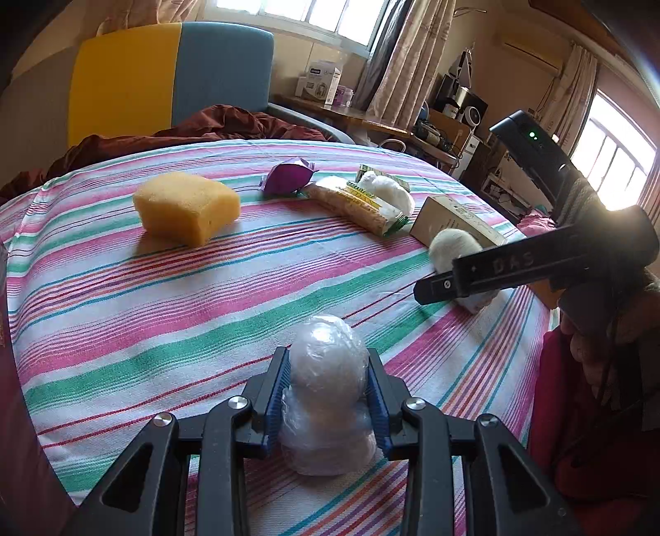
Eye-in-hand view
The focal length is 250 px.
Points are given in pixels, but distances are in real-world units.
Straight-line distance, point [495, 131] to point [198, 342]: 8 inches.
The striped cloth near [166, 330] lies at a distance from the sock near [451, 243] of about 8 inches.
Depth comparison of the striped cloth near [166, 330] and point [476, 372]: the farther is point [476, 372].
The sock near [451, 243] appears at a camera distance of 7 inches.
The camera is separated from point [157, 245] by 6 inches.
